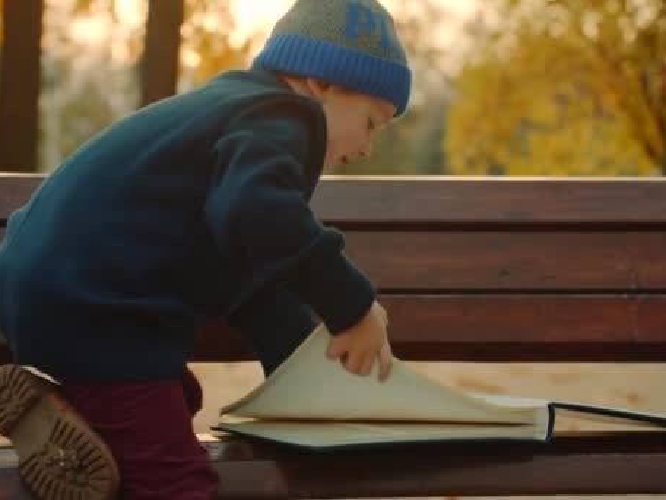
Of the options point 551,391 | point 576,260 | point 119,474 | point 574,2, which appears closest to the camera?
point 119,474

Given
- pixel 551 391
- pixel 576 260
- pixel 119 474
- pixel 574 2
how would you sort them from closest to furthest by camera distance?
pixel 119 474
pixel 576 260
pixel 551 391
pixel 574 2

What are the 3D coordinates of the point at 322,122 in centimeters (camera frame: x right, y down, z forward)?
(-2, -22, 234)

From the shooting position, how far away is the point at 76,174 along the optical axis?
7.58ft

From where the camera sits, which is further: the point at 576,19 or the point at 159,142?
the point at 576,19

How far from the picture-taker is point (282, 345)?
8.85ft

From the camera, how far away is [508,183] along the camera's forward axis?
9.80 feet

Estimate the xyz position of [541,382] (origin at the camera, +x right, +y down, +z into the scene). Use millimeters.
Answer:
(1230, 781, 7879)

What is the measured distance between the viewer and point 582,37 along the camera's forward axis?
17126mm

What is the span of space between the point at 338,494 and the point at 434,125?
4531cm

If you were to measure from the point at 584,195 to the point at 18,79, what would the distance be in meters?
5.35

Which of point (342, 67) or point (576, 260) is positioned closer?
point (342, 67)

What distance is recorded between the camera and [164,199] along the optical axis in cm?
228

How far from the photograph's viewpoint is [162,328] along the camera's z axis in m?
2.28

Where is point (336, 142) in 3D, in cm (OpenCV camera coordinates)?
(1, -20, 251)

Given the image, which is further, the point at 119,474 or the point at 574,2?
the point at 574,2

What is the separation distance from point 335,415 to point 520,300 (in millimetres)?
743

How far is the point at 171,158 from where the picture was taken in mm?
2288

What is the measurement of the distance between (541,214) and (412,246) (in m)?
0.30

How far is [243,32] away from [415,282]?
345 inches

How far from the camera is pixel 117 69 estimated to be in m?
49.4

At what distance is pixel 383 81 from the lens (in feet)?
8.10

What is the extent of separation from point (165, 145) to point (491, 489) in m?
0.83
